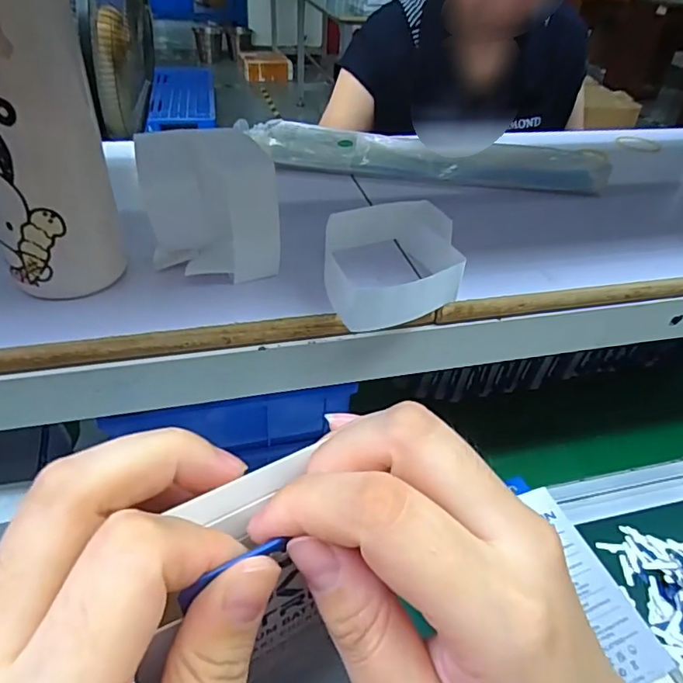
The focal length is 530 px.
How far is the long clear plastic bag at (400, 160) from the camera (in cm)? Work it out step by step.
Edges: (254, 141), (609, 177)
True size ≈ 33.1 cm
Apparent size = √((609 - 254)² + (177 - 141)²) = 357 px
Depth = focal length × true size / apparent size = 530 × 33.1 / 357 = 49.1 cm
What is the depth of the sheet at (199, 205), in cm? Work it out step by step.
Edges: (233, 128), (233, 282)
True size ≈ 8.9 cm
Apparent size = 282 - 128 = 154 px
Depth = focal length × true size / apparent size = 530 × 8.9 / 154 = 30.6 cm
